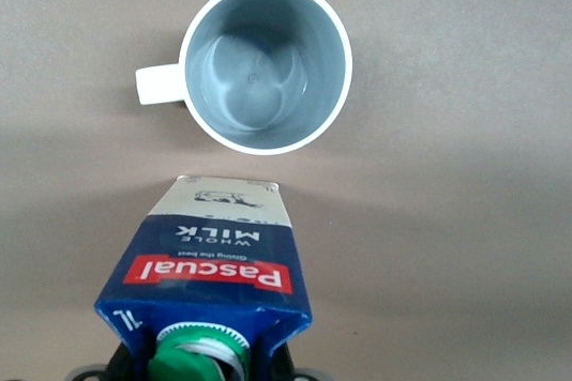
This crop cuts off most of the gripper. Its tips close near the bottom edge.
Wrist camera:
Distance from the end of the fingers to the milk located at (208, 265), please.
~0.047 m
